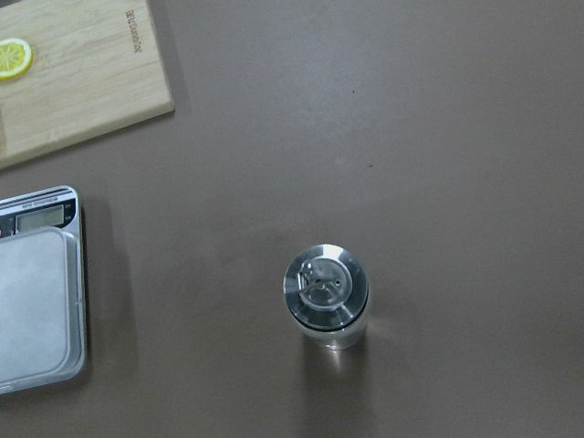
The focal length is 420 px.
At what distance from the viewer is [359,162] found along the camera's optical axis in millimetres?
455

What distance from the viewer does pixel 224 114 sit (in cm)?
49.4

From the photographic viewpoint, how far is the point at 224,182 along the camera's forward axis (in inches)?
18.37

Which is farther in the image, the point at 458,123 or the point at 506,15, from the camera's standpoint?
the point at 506,15

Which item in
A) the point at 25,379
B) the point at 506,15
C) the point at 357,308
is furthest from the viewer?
the point at 506,15

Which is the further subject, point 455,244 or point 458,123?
point 458,123

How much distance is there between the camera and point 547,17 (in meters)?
0.484

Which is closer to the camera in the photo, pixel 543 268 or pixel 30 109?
pixel 543 268

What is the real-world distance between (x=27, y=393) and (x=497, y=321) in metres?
0.461

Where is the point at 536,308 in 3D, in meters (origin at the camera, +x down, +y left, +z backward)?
(0.084, -0.224, -0.389)

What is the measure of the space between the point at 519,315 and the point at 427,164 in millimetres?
171

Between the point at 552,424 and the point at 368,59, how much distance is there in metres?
0.409

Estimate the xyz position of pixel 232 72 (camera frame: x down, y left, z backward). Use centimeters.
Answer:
(-17.6, 7.4, -51.1)

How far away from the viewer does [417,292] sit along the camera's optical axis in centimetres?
40.6

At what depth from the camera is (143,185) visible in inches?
18.75

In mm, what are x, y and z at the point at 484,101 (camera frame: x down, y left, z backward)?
(-127, -210, -461)

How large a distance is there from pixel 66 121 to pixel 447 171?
436 millimetres

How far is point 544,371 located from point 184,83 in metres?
0.485

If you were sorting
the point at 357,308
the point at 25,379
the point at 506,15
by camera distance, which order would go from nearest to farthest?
the point at 357,308, the point at 25,379, the point at 506,15

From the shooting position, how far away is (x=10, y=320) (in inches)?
15.92

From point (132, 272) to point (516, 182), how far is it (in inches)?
16.05

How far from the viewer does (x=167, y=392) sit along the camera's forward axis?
40.3 centimetres

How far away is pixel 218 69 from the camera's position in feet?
1.689
